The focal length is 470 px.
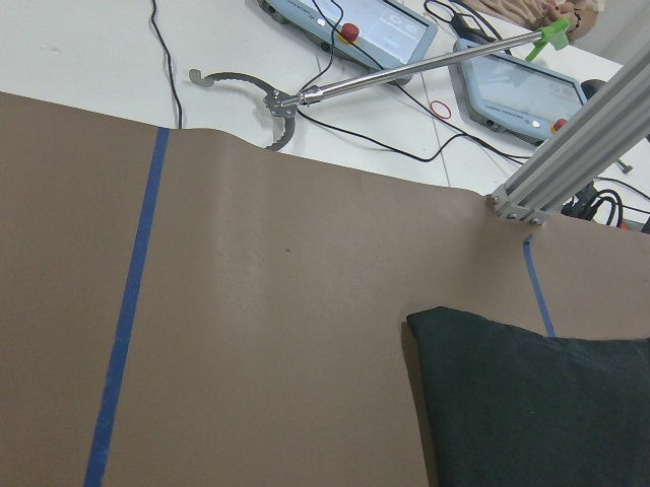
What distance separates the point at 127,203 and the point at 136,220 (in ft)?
0.06

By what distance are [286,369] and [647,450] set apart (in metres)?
0.35

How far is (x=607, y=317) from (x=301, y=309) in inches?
14.05

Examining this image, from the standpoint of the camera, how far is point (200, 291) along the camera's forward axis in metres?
0.37

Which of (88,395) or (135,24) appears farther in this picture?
(135,24)

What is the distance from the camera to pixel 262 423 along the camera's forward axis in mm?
333

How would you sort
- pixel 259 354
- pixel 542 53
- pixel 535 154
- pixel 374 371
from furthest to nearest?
pixel 542 53, pixel 535 154, pixel 374 371, pixel 259 354

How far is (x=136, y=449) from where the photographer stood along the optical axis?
29.7 centimetres

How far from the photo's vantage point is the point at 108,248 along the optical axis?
36.2cm

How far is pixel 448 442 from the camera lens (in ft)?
1.20

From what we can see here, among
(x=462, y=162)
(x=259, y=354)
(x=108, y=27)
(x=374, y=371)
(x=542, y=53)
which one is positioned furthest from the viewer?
(x=542, y=53)

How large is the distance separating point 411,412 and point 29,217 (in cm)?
33.0

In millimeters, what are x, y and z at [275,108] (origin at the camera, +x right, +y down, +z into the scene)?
(-68, -188, 642)

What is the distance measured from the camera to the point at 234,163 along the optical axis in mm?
451

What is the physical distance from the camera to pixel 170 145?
0.44 meters

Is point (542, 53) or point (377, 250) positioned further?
point (542, 53)

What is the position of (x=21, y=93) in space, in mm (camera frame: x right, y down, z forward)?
(-349, -176, 541)

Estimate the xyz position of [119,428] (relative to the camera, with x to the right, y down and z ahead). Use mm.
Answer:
(-131, 116, 300)

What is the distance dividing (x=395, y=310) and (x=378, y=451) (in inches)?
4.85

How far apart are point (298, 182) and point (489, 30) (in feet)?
2.65

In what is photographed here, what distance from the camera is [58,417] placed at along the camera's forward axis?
29.2 centimetres

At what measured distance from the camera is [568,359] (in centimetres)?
45.9
